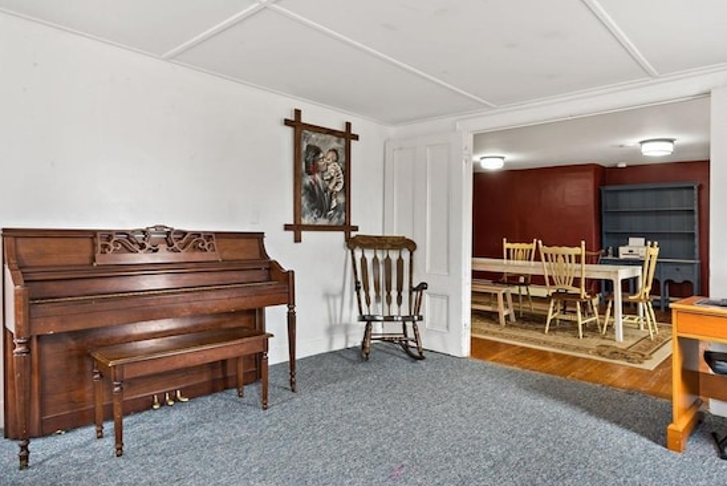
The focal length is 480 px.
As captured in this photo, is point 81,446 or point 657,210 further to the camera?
point 657,210

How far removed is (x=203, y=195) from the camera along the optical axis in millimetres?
3510

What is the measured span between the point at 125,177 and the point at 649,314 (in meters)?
5.31

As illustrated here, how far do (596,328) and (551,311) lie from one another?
712 mm

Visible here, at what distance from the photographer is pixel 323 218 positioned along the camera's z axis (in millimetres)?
4289

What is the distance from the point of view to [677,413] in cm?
251

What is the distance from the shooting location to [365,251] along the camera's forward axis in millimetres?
4633

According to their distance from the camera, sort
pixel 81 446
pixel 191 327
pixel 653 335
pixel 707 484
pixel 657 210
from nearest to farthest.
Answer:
pixel 707 484 < pixel 81 446 < pixel 191 327 < pixel 653 335 < pixel 657 210

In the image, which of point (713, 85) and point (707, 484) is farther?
point (713, 85)

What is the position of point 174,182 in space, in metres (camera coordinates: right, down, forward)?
(-1.30, -0.42, 3.35)

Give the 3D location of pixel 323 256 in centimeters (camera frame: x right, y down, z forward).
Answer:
(-36, 12, 434)

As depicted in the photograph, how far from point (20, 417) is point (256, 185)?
2.10 m

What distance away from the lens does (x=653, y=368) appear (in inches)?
155

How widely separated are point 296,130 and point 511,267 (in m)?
3.25

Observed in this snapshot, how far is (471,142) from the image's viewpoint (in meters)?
4.44

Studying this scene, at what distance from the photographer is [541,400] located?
319 centimetres

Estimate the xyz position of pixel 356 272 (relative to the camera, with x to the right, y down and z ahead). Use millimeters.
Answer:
(-61, 264, 4302)

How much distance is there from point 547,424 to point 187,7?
3.01m

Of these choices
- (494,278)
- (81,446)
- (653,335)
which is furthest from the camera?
(494,278)

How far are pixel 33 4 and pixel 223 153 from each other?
1399mm

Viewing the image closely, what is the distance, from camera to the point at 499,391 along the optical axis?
3.38m

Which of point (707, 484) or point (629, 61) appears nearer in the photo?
point (707, 484)

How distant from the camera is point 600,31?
2517mm
